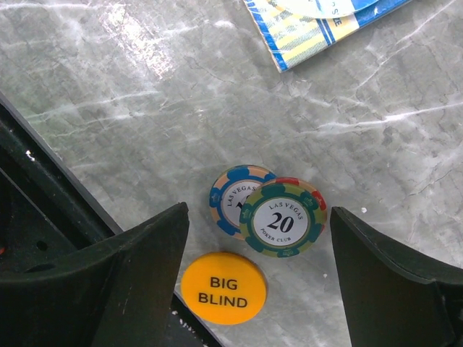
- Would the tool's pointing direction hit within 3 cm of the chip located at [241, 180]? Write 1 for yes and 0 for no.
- 1
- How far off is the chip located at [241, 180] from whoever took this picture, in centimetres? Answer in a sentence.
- The chip located at [241, 180] sits about 15.1 cm away.
